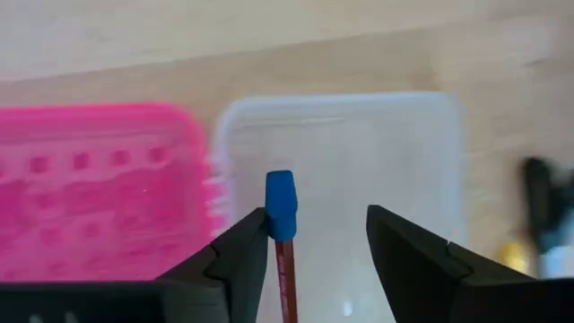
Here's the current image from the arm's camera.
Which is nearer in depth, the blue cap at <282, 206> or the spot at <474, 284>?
The spot at <474, 284>.
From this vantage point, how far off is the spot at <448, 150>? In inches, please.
7.5 inches.
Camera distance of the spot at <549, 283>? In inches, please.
1.6 inches.
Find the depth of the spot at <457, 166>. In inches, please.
7.7 inches.
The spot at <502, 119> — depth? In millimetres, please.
205 millimetres.
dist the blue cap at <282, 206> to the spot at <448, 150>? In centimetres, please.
14.5 centimetres.
